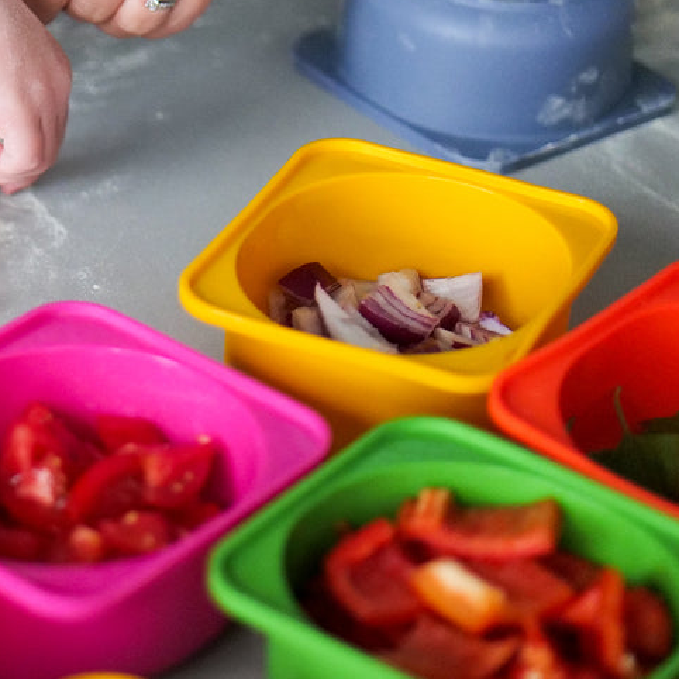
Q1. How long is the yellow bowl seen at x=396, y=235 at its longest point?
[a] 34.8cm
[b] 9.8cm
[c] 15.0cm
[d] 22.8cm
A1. c

